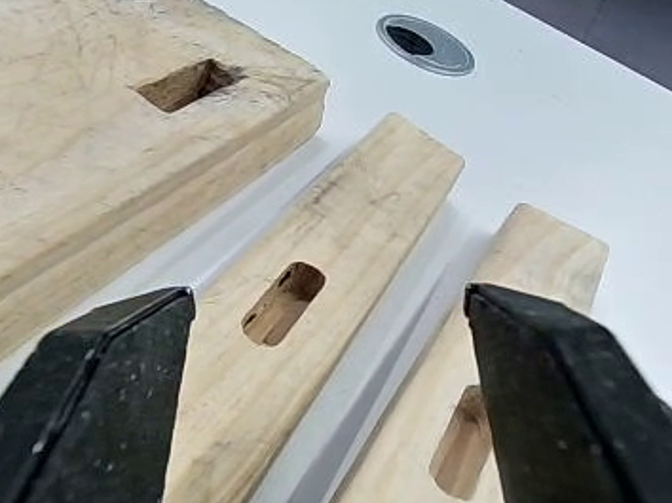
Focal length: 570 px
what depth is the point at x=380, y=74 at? 11.0 inches
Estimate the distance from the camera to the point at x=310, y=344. 5.1 inches
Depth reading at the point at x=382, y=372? 6.3 inches
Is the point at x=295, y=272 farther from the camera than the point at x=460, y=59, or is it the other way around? the point at x=460, y=59
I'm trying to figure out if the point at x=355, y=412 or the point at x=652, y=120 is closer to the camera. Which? the point at x=355, y=412
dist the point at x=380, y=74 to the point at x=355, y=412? 7.2 inches
